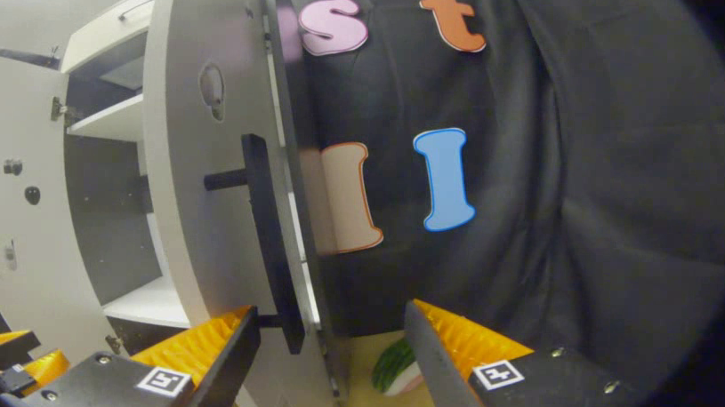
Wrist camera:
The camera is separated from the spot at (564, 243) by 0.76 m.
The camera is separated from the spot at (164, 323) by 0.37 m.
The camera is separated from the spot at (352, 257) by 0.76 m.
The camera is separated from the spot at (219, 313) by 0.13 m.
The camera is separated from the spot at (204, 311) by 0.11 m.
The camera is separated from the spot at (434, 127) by 0.72 m.
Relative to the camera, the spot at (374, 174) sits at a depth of 0.73 m.
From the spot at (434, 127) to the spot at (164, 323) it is 0.80 m.
